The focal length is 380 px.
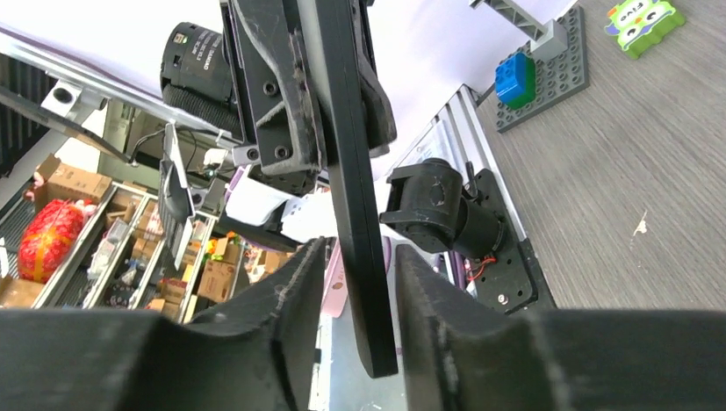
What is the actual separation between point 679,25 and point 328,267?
62.7 cm

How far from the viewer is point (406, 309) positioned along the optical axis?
0.115 metres

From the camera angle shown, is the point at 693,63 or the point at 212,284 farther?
the point at 212,284

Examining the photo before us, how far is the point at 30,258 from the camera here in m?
3.127

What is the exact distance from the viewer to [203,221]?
4.071 metres

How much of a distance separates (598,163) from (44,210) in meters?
4.337

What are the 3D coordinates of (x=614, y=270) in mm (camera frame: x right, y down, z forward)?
(219, 56, 324)

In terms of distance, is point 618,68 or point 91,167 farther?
point 91,167

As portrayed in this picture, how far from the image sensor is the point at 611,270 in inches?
12.85

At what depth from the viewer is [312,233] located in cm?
51.2

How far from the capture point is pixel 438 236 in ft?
1.261

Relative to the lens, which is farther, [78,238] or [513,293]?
[78,238]

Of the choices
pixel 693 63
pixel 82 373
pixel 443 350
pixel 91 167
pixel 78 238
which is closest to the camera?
pixel 82 373

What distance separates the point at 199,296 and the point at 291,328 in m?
4.035

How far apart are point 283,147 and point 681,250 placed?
0.308m

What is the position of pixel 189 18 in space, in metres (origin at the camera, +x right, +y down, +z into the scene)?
(-0.259, -0.278, 0.563)

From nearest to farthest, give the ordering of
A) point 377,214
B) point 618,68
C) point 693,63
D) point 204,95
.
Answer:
point 377,214, point 204,95, point 693,63, point 618,68

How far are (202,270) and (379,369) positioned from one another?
13.446 ft

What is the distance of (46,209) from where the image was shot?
3387 mm

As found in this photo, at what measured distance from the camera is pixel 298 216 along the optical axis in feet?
1.652

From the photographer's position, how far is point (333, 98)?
105 millimetres

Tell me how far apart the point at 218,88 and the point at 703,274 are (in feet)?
1.193

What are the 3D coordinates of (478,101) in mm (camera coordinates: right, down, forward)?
(192, -174, 632)
